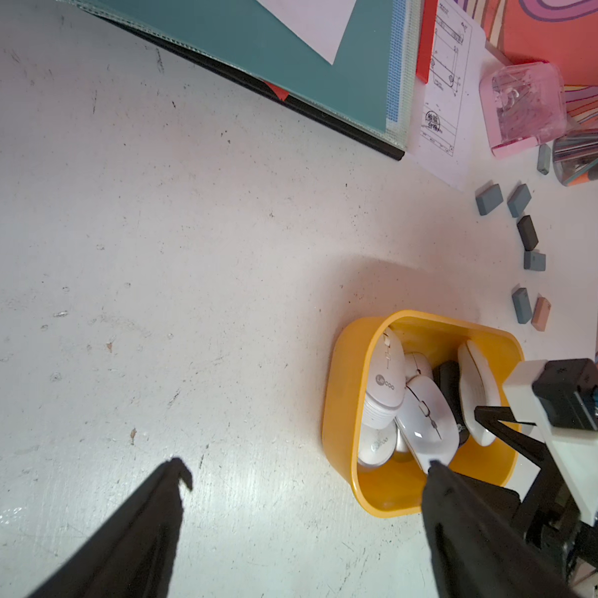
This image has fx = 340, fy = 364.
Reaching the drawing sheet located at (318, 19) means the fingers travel 0.01 metres right, 0.15 metres up and 0.27 metres forward.
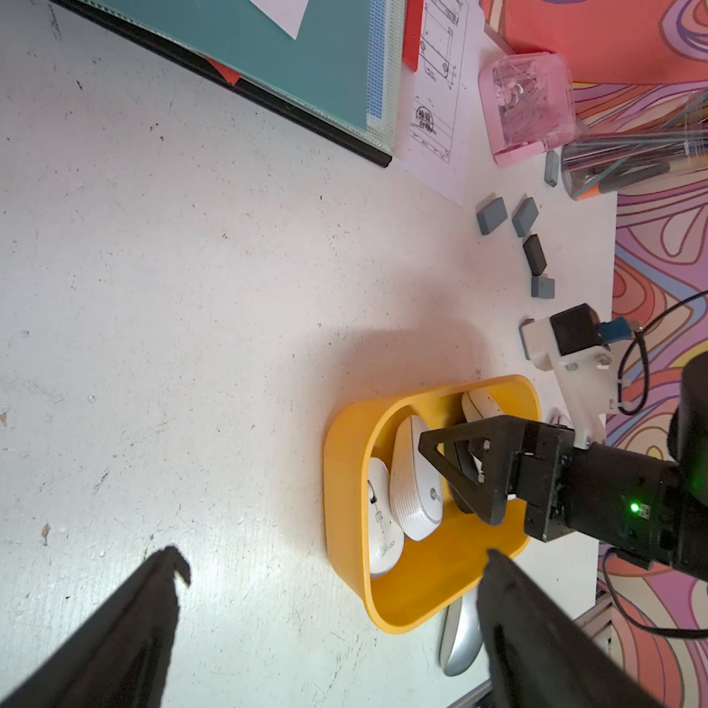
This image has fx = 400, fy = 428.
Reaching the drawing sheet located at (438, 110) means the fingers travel 0.11 metres right, 0.11 metres up and 0.39 metres forward.
